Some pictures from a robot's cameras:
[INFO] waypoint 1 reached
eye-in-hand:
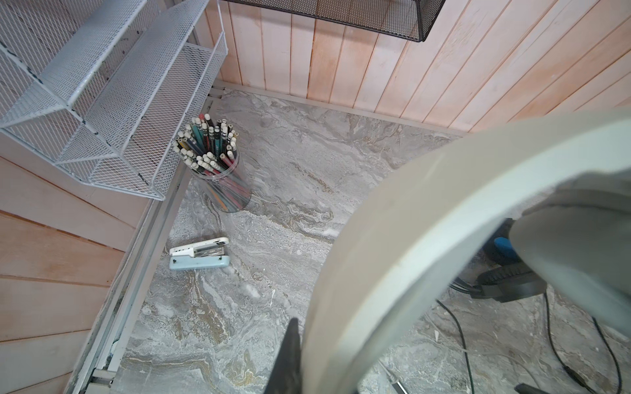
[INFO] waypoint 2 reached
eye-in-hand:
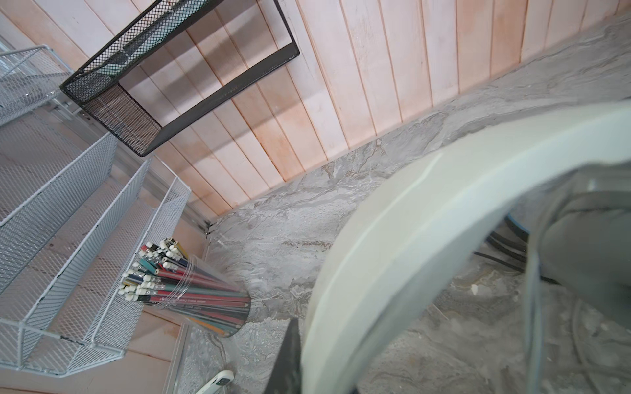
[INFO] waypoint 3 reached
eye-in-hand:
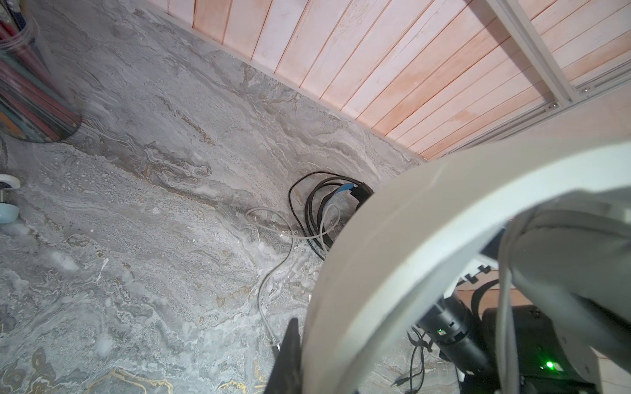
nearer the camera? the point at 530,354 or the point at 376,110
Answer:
the point at 530,354
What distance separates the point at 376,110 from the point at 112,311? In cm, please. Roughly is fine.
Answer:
75cm
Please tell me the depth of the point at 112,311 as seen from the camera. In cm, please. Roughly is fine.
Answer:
29cm
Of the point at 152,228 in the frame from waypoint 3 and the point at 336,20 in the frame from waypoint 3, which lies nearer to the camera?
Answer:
the point at 152,228 in the frame from waypoint 3
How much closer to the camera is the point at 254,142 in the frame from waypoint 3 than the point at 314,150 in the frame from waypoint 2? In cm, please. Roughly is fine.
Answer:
12cm
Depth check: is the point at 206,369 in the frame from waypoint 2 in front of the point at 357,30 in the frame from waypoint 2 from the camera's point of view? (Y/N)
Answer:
Y
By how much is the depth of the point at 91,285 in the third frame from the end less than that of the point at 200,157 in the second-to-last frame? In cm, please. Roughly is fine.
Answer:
17cm
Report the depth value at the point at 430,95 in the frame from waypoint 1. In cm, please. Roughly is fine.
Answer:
58cm
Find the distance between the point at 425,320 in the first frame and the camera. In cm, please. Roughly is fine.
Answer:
44cm
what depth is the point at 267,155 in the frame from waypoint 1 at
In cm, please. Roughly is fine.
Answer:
54cm
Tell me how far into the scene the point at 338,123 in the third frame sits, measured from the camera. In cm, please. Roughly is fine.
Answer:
64cm
